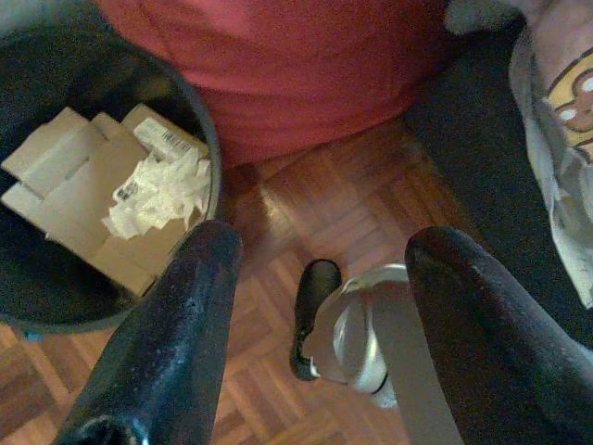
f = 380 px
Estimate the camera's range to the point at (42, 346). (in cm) 61.6 cm.
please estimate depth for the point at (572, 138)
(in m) 0.283 m.
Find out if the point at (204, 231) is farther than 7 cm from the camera Yes.
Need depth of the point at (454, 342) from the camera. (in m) 0.077 m.
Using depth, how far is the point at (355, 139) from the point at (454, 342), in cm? 59.0 cm.
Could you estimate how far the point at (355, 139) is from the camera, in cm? 63.9 cm.
